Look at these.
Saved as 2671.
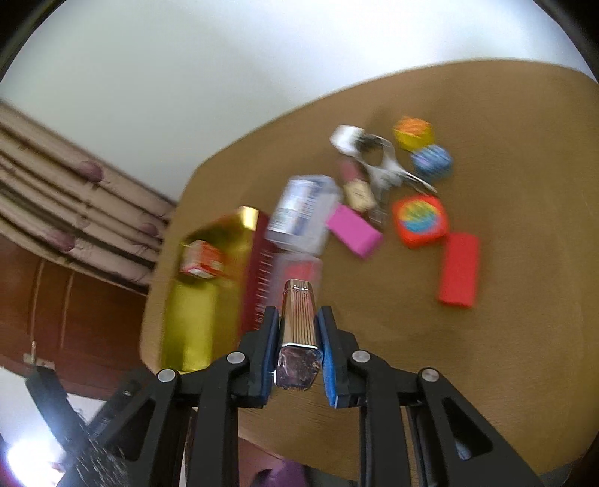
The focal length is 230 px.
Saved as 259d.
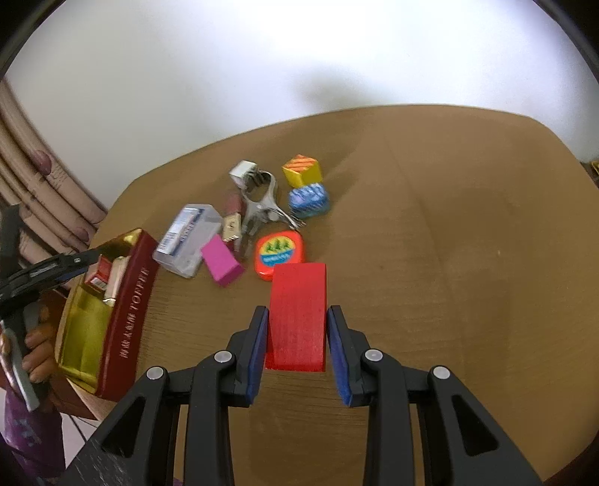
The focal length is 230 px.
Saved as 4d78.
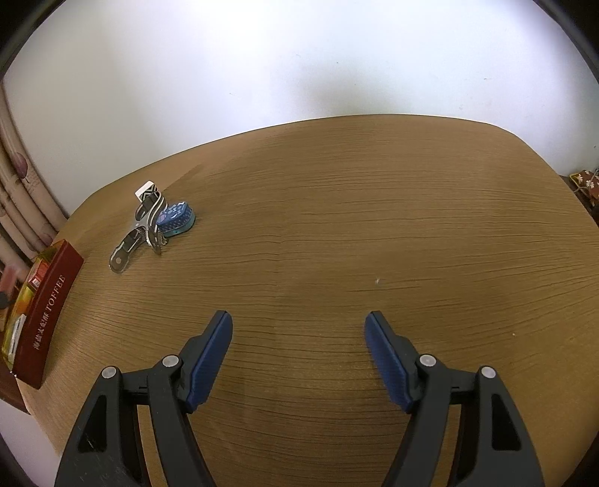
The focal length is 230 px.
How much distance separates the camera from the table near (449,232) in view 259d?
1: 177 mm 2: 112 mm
1: 177 mm
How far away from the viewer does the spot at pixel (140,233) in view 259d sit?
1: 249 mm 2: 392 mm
1: 249 mm
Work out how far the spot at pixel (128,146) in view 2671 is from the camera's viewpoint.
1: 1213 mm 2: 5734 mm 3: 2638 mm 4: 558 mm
4: 558 mm
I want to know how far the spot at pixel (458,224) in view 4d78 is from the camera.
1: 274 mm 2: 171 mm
2: 171 mm
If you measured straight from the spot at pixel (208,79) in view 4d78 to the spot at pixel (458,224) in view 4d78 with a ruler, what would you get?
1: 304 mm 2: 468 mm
2: 468 mm
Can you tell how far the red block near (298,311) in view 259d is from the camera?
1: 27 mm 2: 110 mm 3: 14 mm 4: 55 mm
2: 110 mm
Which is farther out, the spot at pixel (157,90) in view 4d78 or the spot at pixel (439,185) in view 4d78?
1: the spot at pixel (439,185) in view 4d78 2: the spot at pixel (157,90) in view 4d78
2: the spot at pixel (157,90) in view 4d78
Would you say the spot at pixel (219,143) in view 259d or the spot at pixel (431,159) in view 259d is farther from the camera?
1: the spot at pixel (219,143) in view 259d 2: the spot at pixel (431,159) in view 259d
1: the spot at pixel (219,143) in view 259d
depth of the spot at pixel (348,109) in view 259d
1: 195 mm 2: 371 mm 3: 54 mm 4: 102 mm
2: 371 mm
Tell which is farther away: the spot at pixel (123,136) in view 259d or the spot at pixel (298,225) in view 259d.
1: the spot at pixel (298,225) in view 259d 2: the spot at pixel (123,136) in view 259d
2: the spot at pixel (123,136) in view 259d
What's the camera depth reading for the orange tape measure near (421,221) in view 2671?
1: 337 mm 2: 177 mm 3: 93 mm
2: 177 mm
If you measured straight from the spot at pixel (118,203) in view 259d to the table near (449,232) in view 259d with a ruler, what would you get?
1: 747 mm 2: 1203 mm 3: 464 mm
1: 747 mm
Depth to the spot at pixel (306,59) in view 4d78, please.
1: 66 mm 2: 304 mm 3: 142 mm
2: 304 mm
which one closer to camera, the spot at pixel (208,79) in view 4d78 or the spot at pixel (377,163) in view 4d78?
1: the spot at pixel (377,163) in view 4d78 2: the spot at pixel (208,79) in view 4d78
1: the spot at pixel (377,163) in view 4d78
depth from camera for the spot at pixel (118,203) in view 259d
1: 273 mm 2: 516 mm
2: 516 mm
